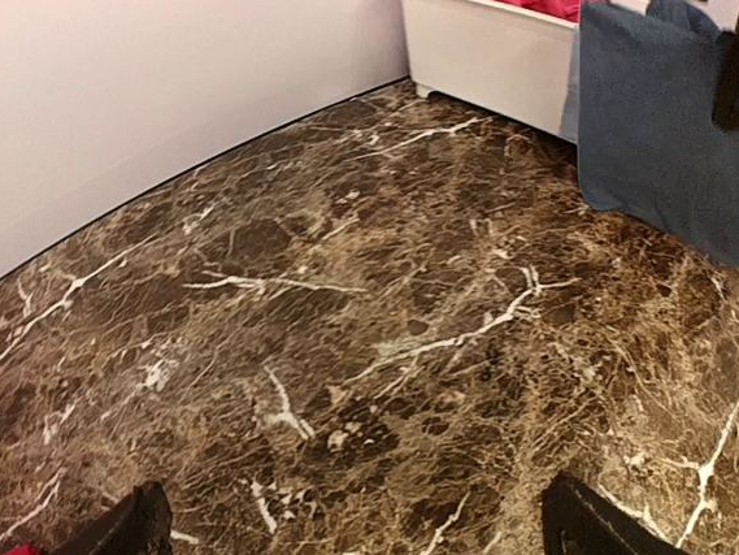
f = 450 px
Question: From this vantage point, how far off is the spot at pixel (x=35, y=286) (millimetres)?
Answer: Approximately 396 mm.

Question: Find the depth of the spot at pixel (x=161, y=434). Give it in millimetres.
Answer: Approximately 300 mm.

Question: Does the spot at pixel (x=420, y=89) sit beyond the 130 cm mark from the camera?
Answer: Nope.

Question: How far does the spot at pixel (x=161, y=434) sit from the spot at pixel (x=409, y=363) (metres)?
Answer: Approximately 0.200 m.

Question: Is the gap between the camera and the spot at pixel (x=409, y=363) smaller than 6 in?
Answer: Nope.

